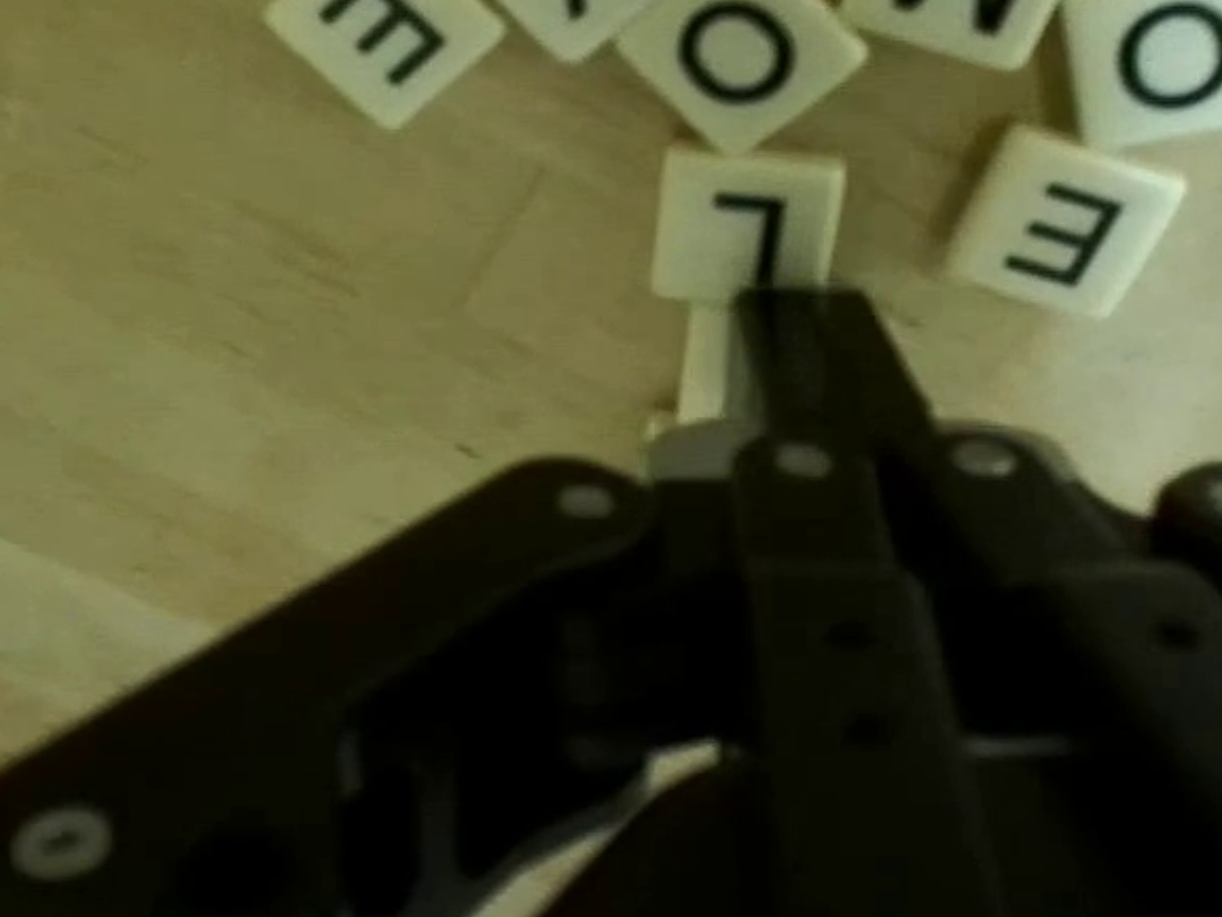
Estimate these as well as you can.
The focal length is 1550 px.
**The small square cream-coloured tile at (1070, 206) — how wide is it in reality? Tell me briefly.**
Close to 1.9 cm.

**What's the depth of the small square cream-coloured tile at (1070, 206) in this frame? Tell me briefly.**
Roughly 15.9 cm.

